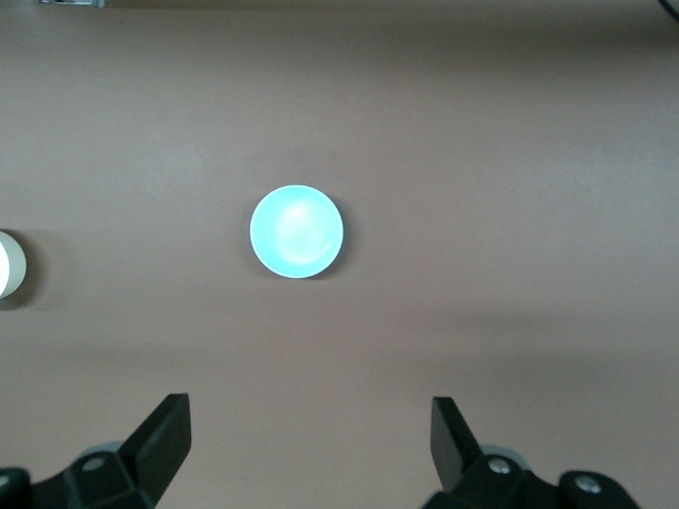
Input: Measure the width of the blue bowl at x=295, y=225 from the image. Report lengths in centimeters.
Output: 12.4 cm.
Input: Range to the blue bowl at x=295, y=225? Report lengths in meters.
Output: 0.573 m.
